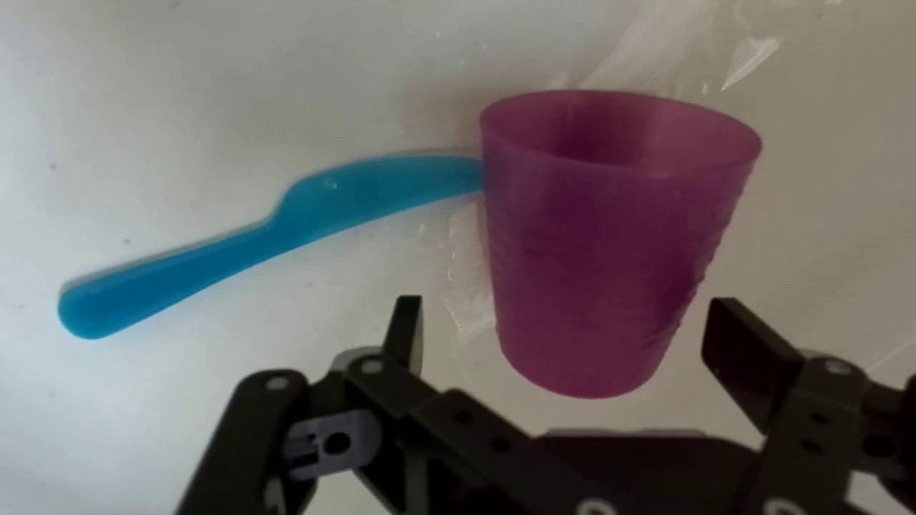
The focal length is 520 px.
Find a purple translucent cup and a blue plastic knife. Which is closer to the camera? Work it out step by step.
Purple translucent cup: pixel (594, 258), depth: about 13.7 cm
Blue plastic knife: pixel (272, 236), depth: about 19.7 cm
Compare the depths: 13.7 < 19.7
Closer: purple translucent cup
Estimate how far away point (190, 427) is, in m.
0.23
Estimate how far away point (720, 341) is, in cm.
14.9
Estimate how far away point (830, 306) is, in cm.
22.1
